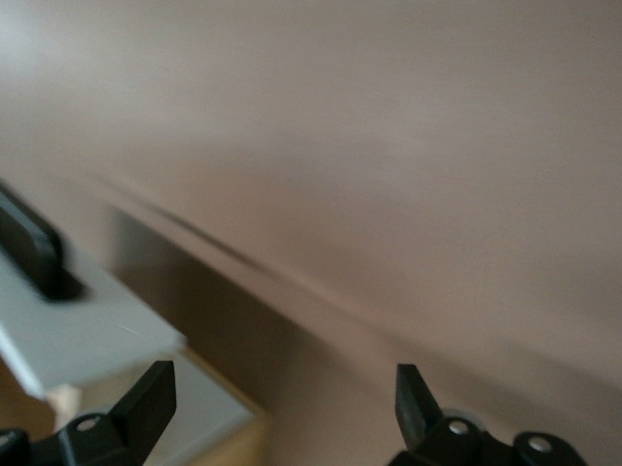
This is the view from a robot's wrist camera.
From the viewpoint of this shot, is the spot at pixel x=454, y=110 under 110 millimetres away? No
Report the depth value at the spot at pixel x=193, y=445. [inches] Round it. 12 inches
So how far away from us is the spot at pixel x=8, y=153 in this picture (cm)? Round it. 65 centimetres
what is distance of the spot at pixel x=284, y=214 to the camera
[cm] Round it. 28 centimetres
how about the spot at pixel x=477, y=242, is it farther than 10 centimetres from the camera Yes
